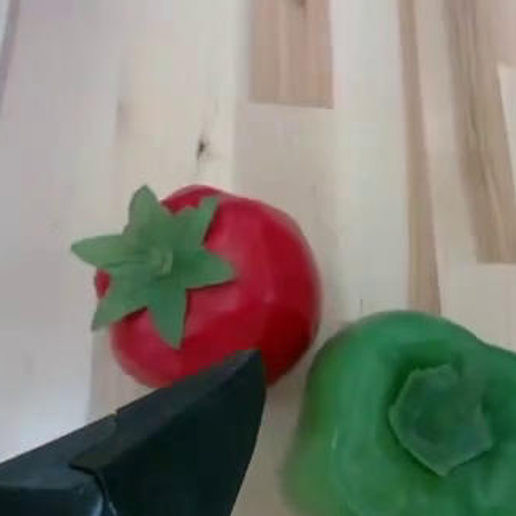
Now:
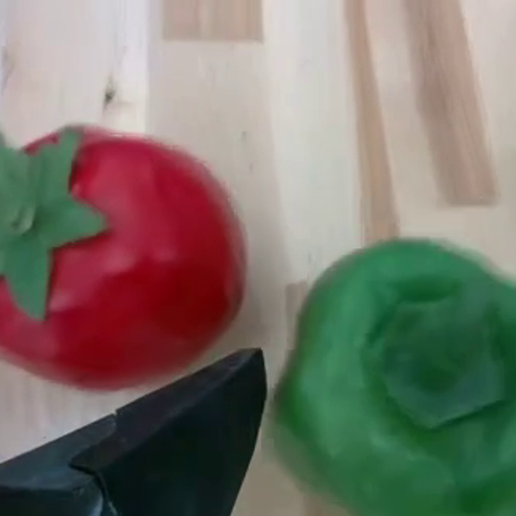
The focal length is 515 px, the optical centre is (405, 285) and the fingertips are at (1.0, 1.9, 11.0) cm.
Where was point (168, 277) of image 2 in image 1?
[269, 316]
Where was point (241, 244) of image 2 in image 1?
[320, 290]
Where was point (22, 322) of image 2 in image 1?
[157, 346]
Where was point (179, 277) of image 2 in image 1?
[276, 316]
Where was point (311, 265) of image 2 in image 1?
[361, 308]
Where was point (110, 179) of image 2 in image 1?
[232, 236]
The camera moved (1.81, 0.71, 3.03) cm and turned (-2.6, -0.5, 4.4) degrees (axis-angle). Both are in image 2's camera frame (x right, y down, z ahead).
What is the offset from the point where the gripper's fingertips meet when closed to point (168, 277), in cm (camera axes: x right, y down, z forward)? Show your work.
Match in image 1: (269, 316)
Lens distortion: small
With the camera's turn undone = (269, 316) rotated by (2.6, 0.5, -4.4) degrees = (276, 303)
Parallax in x = 276 - 168 = 108 px
Pixels from centre = 276 - 405 = -129 px
Depth = (focal length * move right - pixels from centre * move ahead) / parallax = (515 * 1.81 - (-129) * 3.03) / 108 = (932.15 - (-390.87)) / 108 = 1323.02 / 108 = 12.3 cm
Right of the camera = (x - centre x) * depth / focal length = (168 - 405) * 12.3 / 515 = -5.7 cm
Down from the camera = (y - centre y) * depth / focal length = (277 - 285) * 12.3 / 515 = -0.2 cm
Offset = (right, down, depth) - fingertips = (-5.7, -0.2, 12.3) - (1.0, 1.9, 11.0) = (-6.7, -2.1, 1.3) cm
Is that point where the fingertips would close? no
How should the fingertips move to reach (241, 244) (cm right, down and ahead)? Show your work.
Match in image 1: (320, 290)
Lens distortion: small
With the camera's turn undone = (320, 290) rotated by (2.6, 0.5, -4.4) degrees = (324, 273)
Parallax in x = 324 - 241 = 83 px
Pixels from centre = 324 - 405 = -81 px
Depth = (focal length * move right - pixels from centre * move ahead) / parallax = (515 * 1.81 - (-81) * 3.03) / 83 = (932.15 - (-245.43)) / 83 = 1177.58 / 83 = 14.2 cm
Right of the camera = (x - centre x) * depth / focal length = (241 - 405) * 14.2 / 515 = -4.5 cm
Down from the camera = (y - centre y) * depth / focal length = (244 - 285) * 14.2 / 515 = -1.1 cm
Offset = (right, down, depth) - fingertips = (-4.5, -1.1, 14.2) - (1.0, 1.9, 11.0) = (-5.5, -3.0, 3.2) cm
Is that point where the fingertips would close? no
